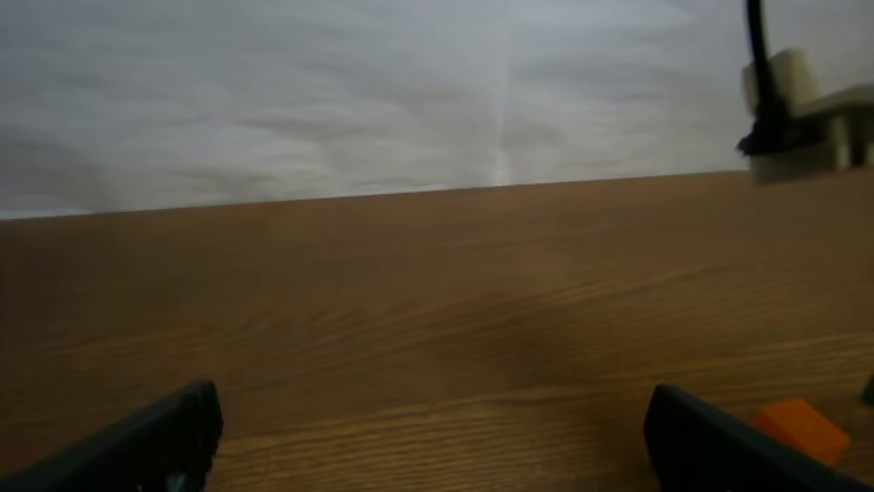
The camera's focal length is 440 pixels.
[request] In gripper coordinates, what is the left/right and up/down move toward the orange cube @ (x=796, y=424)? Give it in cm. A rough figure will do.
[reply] right by 18, then down by 10
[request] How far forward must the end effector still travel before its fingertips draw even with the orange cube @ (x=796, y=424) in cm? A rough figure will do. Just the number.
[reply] 9
